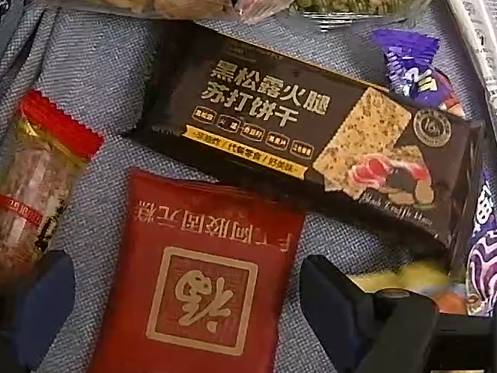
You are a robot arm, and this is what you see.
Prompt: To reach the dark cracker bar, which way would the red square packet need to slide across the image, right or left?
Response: Right.

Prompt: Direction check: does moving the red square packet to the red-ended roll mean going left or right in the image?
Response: Left.

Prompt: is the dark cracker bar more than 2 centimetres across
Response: Yes.

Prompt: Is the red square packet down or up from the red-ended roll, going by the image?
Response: Down.

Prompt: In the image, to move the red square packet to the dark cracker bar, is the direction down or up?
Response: Up.

